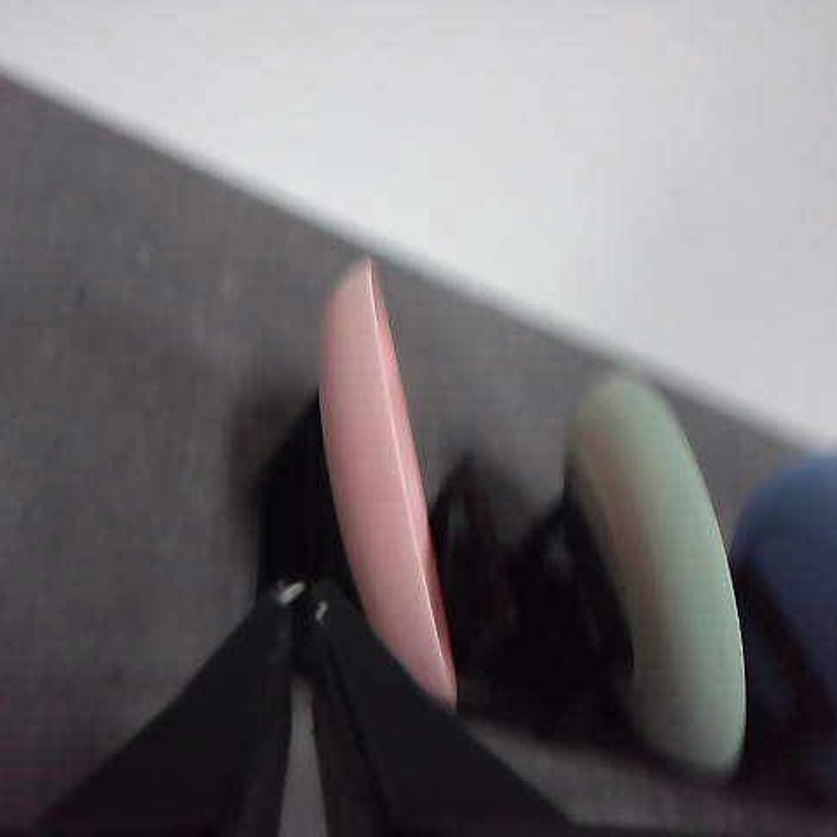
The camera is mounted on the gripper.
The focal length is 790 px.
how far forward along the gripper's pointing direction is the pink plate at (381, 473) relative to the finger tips 13.3 cm or so.
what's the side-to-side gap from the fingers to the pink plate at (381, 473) Around 2.5 cm right.
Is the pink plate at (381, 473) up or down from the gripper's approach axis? The gripper should go down.
